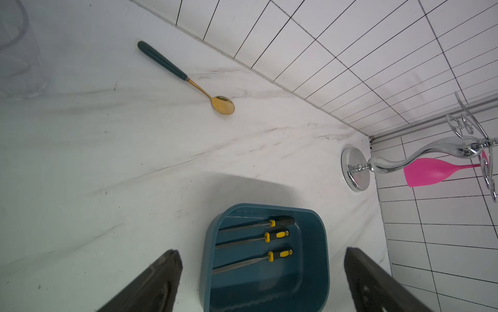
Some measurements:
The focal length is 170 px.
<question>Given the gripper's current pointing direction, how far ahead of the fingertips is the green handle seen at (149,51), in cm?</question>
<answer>approx. 28.4 cm</answer>
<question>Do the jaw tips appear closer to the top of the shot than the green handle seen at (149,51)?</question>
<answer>no</answer>
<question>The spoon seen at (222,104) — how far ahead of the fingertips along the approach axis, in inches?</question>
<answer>approx. 11.9 in</answer>
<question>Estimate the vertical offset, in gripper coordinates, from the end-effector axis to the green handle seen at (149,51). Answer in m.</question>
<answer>up: 0.104 m</answer>
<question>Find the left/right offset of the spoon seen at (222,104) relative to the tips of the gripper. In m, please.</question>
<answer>left: 0.071 m</answer>
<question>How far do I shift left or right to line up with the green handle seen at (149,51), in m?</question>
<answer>left: 0.186 m</answer>
